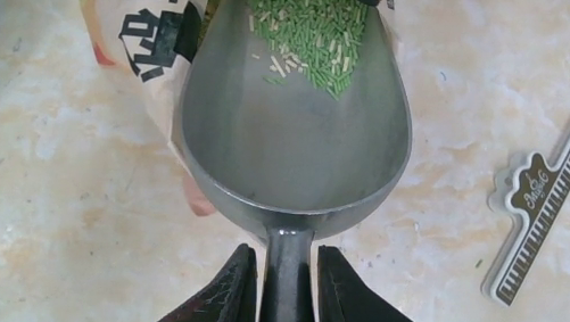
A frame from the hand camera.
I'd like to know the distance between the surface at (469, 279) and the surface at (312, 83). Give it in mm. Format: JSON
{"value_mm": 186}
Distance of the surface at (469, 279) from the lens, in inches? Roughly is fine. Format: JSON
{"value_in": 12}
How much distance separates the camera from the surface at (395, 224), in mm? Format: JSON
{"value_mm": 315}
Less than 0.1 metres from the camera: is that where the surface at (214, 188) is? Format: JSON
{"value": false}
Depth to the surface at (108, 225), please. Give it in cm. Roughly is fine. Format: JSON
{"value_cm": 31}
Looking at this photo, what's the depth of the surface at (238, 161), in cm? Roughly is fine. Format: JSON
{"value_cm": 17}
